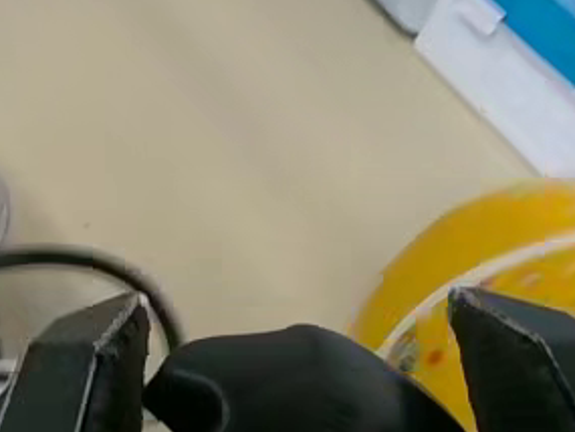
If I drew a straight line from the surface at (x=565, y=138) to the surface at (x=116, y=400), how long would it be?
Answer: 56.0 centimeters or so.
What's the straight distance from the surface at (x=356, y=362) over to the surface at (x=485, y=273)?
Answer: About 18.3 centimeters apart.
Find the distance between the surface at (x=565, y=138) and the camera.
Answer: The camera is 59.0 centimeters from the surface at (x=565, y=138).
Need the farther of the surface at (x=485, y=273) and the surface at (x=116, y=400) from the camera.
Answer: I'd go with the surface at (x=485, y=273).
